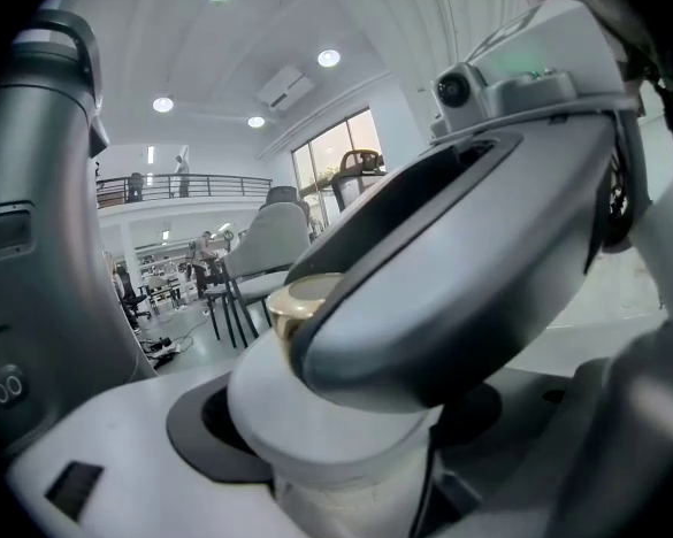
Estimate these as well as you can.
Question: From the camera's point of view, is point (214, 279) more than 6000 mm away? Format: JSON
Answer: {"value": false}

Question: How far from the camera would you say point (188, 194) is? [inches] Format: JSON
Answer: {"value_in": 146}

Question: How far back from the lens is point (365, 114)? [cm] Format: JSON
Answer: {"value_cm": 384}

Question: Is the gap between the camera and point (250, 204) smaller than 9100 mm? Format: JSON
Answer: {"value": true}

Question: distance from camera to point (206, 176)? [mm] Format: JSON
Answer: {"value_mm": 4028}

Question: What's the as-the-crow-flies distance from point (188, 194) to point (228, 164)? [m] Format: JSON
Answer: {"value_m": 1.58}

